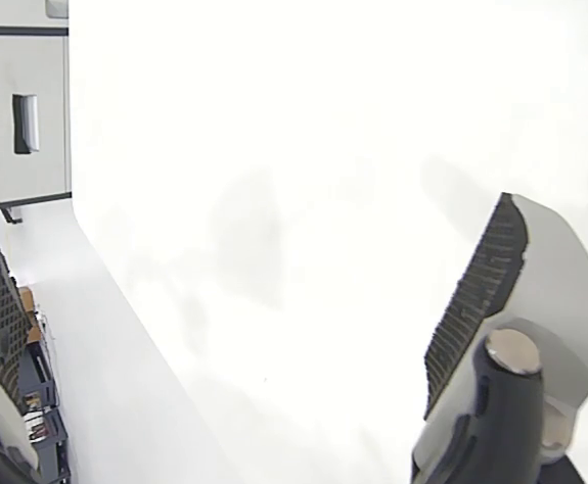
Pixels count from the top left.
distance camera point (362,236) I'd say 27.4 cm.
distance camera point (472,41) I'd say 20.0 cm.
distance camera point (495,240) I'd say 10.1 cm.
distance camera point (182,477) I'd say 256.5 cm.
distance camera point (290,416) I'd say 37.1 cm.
